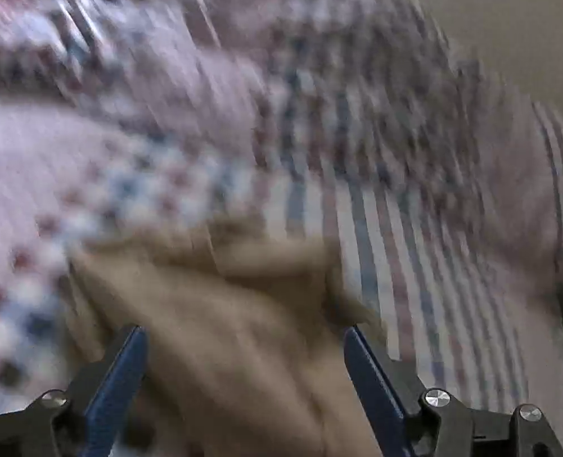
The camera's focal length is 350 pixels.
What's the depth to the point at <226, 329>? 0.217 metres
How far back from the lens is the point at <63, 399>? 0.064 metres
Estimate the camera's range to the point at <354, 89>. 0.589 metres
